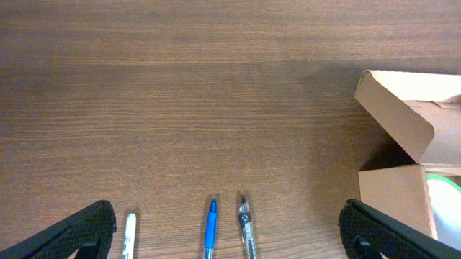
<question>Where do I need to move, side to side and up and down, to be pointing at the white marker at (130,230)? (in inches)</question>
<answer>left 4.7 in and down 6.2 in</answer>
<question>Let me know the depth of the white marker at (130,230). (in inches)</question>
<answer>10.9 in</answer>
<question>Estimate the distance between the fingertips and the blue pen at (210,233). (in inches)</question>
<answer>8.1 in</answer>
